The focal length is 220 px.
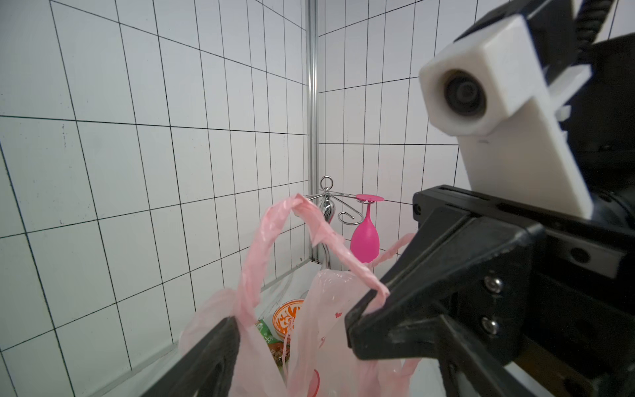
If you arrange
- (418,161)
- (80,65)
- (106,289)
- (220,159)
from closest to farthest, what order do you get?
(80,65)
(106,289)
(220,159)
(418,161)

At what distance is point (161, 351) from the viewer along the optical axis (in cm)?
47.6

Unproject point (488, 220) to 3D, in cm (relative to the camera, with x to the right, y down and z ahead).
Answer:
(7.0, 0.9, 9.8)

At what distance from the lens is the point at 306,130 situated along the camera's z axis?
32.57 inches

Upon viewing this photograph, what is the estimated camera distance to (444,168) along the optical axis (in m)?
0.612

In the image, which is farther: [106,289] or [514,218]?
[106,289]

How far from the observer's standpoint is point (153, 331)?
19.61 inches

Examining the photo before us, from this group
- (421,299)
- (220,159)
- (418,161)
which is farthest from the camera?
(418,161)

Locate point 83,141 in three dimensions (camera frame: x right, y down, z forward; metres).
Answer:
(-0.419, -0.093, 0.380)

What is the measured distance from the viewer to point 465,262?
8.6 cm

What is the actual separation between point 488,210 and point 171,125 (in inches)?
22.82

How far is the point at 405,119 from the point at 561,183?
61.4cm

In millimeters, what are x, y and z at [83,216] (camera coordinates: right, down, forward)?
(-431, 27, 391)

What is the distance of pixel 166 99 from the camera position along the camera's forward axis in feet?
1.529

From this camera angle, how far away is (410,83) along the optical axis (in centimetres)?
62.6

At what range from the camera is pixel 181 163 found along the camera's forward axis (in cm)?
50.5

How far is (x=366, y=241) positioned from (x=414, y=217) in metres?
0.433

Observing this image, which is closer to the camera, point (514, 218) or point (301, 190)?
point (514, 218)

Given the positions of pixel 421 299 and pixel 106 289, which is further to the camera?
pixel 106 289

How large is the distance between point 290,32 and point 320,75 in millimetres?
151

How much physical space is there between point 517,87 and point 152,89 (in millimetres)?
583

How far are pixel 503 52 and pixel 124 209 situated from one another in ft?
1.924

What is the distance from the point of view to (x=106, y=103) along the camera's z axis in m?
0.396
